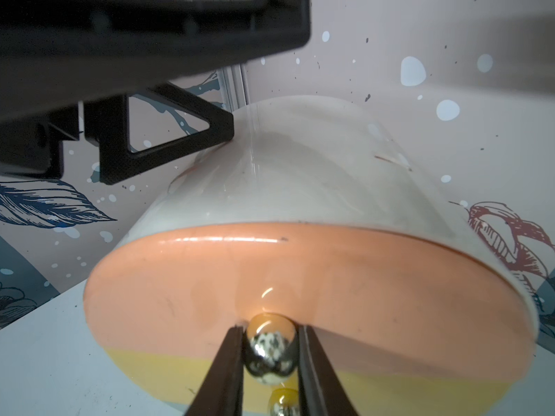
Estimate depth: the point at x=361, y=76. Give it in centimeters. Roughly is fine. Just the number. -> 34
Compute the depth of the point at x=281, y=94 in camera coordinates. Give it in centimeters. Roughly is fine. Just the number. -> 46
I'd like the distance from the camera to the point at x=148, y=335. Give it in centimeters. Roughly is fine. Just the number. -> 11
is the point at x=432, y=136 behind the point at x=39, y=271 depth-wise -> No
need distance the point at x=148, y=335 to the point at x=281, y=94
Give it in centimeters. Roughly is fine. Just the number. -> 44
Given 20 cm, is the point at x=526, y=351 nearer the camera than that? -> Yes
